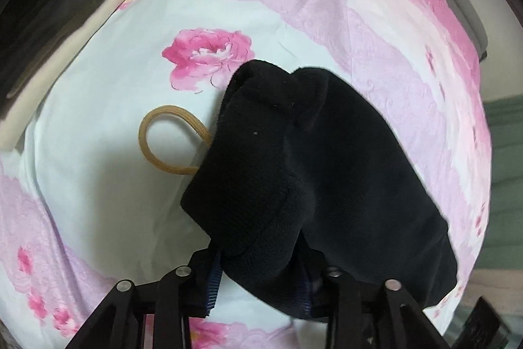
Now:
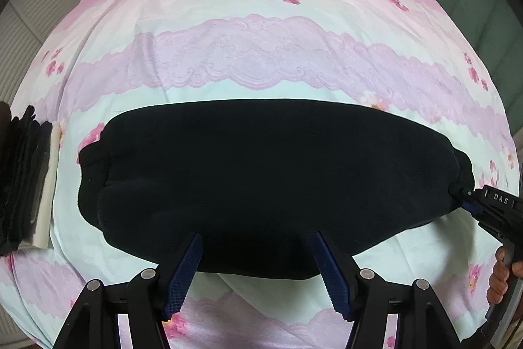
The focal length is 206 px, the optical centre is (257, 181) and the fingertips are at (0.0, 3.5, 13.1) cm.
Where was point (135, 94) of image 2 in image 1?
[315, 50]
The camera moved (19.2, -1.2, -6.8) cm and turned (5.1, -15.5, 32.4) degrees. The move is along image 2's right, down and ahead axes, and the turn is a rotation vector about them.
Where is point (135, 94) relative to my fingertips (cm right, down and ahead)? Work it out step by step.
Match in image 1: (315, 50)
Lens distortion: too large to triangulate
Estimated depth ≈ 23.0 cm
Right of the camera ≈ -16.9 cm
Down from the camera ≈ -12.1 cm
From the fingertips = (right, down, depth) - fingertips = (-16.9, -12.1, 23.0) - (0.0, 3.5, 13.1) = (-16.9, -15.6, 9.9) cm
Would the fingertips close on that exact spot? no
